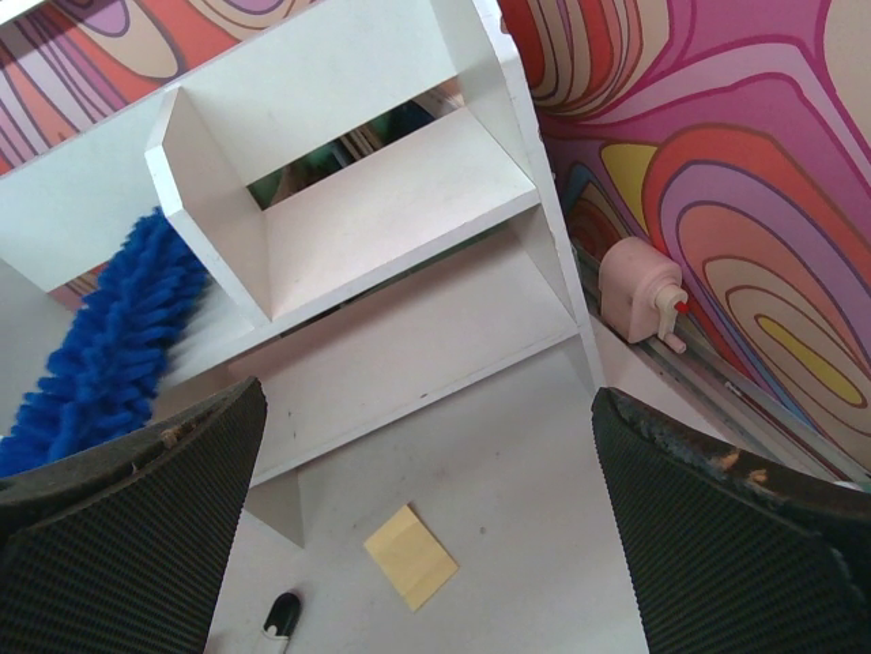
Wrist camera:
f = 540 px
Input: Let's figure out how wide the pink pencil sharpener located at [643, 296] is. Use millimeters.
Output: Approximately 84 mm
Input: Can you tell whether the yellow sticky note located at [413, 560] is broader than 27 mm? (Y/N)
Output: Y
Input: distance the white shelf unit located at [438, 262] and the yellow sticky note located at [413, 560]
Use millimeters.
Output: Approximately 268 mm
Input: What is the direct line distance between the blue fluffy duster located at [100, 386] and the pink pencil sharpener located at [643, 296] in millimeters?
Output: Approximately 426 mm
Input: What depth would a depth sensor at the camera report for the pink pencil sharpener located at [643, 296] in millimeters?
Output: Approximately 489 mm
